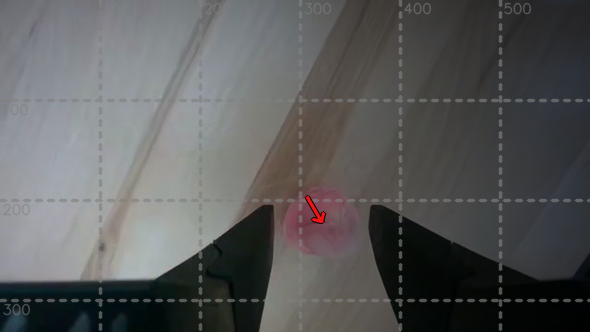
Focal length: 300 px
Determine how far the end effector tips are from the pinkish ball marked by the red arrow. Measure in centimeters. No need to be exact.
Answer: 2 cm
